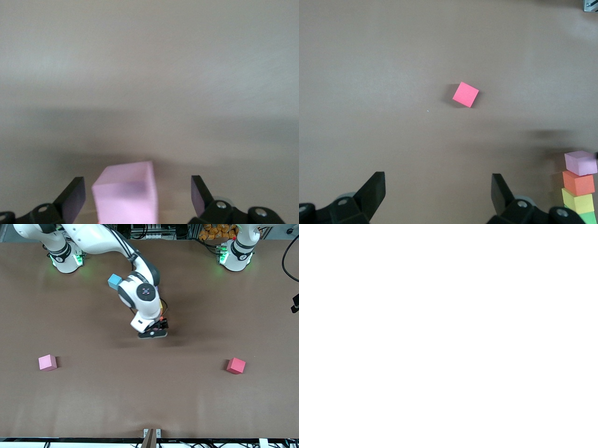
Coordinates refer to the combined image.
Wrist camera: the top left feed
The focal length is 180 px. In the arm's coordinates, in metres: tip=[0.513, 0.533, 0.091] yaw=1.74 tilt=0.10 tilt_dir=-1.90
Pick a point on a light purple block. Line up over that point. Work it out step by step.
Light purple block: pixel (125, 194)
Where the gripper would land: (140, 172)
Offset right in the picture ~ -0.014 m
Offset up in the picture ~ -0.017 m
Picture right, in the arm's axes = (cos(yaw), sin(yaw)) = (cos(1.74), sin(1.74)) = (-0.168, 0.986)
Picture up, in the arm's axes = (-sin(yaw), cos(yaw)) = (-0.986, -0.168)
Move = offset right * picture right + offset up * picture up = -0.014 * (-0.168, 0.986) + (-0.017) * (-0.986, -0.168) = (0.019, -0.011) m
New position = tip + move = (0.513, 0.533) + (0.019, -0.011) = (0.532, 0.522) m
Distance to move = sqrt(0.019**2 + (-0.011)**2) = 0.022 m
Lined up before the move (within 0.02 m)? 0.022 >= 0.02, so no
